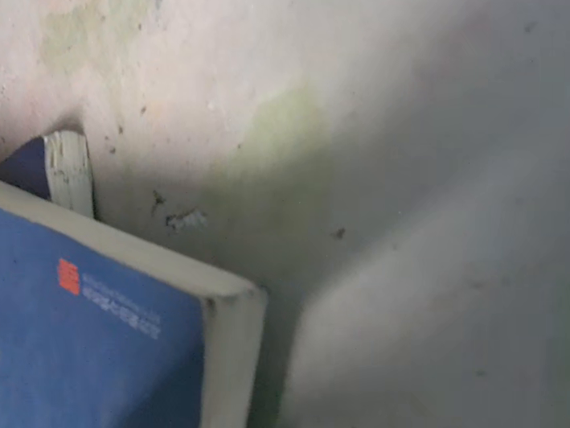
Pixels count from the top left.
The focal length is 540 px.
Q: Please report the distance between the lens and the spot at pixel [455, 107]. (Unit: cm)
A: around 8.6 centimeters
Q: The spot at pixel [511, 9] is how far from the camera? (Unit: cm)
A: around 8.2 centimeters
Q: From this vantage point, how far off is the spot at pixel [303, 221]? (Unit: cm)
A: around 9.8 centimeters
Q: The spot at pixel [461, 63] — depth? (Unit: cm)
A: around 8.5 centimeters
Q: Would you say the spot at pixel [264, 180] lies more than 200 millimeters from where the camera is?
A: nope
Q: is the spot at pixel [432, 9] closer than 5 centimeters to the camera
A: nope
